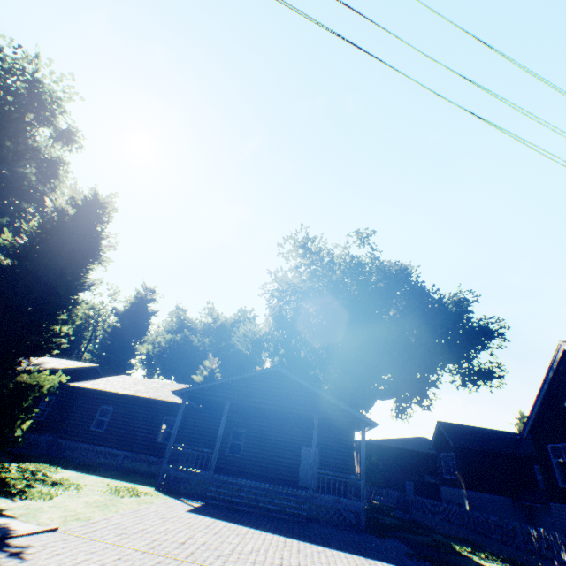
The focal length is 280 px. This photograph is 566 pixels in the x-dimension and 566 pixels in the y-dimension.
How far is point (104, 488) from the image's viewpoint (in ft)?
39.7

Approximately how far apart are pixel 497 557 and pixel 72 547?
17.0 m

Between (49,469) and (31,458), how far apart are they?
4.57 metres

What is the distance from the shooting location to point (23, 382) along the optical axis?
40.0 feet

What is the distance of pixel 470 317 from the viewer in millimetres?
33812

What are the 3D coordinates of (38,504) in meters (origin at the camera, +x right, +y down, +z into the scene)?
(-7.08, 6.42, 8.20)

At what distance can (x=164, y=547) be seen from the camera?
659cm

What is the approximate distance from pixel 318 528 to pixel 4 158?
37.8 metres

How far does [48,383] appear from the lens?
12.7m

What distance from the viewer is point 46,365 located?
68.8 ft

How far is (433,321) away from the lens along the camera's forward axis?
105ft

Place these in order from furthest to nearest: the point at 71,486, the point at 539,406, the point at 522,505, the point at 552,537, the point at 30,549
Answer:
the point at 522,505 > the point at 539,406 > the point at 552,537 > the point at 71,486 > the point at 30,549

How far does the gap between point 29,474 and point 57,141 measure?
39504 mm

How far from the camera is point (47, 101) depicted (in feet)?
114

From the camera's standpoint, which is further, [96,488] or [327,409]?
[327,409]

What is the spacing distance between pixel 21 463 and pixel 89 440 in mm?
6014

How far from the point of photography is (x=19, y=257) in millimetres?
12430

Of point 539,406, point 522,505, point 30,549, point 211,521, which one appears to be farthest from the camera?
point 522,505

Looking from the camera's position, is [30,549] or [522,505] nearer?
[30,549]

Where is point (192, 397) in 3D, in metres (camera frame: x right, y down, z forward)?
(-5.41, 6.83, 16.88)

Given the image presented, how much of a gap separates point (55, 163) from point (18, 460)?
3628 cm

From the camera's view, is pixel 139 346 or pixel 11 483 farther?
pixel 139 346

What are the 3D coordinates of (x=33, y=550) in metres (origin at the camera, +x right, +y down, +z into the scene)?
(-4.52, 4.84, 5.12)
